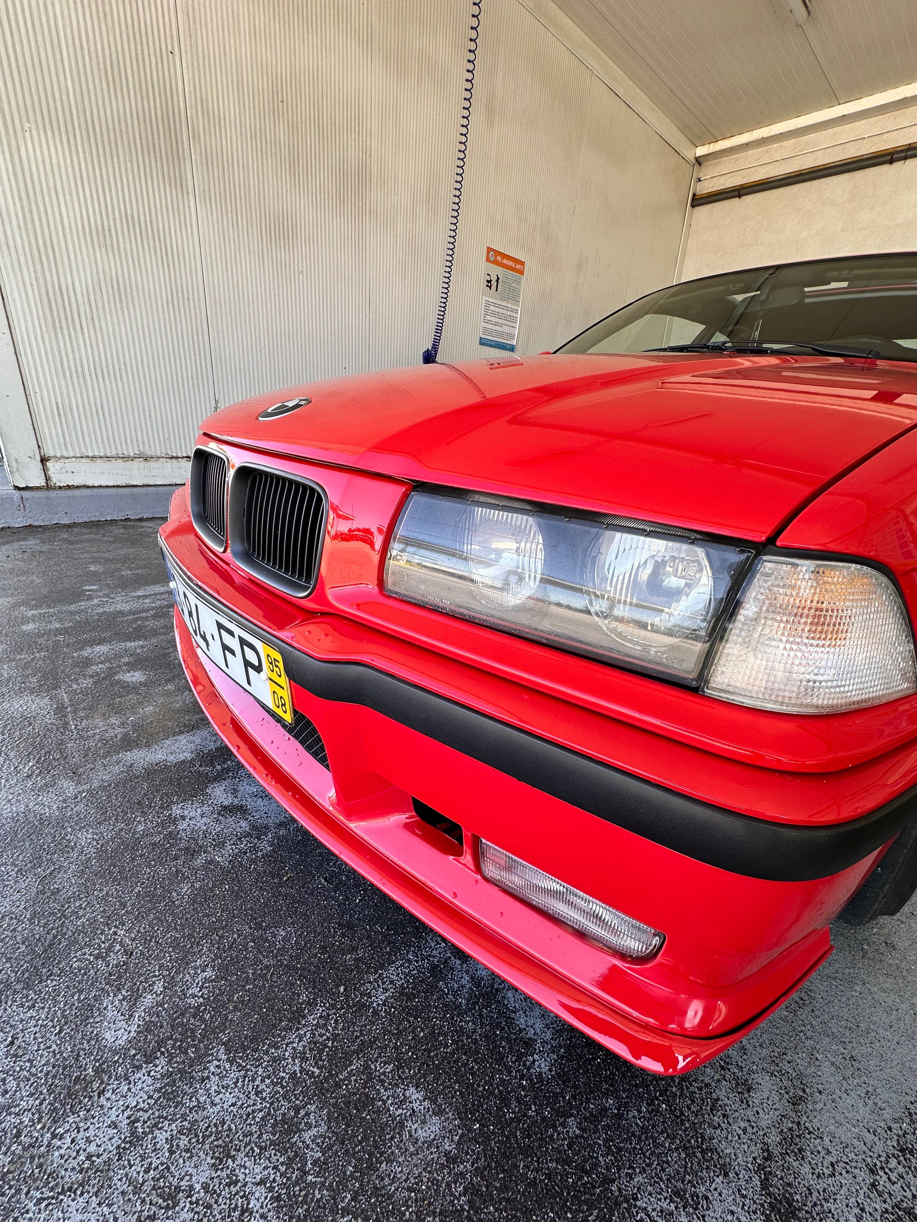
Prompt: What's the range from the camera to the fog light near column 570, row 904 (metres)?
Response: 0.80 m.

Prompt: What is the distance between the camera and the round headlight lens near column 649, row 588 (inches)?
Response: 29 in.

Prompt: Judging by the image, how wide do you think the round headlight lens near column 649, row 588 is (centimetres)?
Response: 14 cm.

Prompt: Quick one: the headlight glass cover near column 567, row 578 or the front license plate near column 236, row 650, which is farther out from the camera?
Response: The front license plate.

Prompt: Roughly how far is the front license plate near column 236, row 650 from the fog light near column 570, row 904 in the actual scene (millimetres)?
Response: 693 mm.

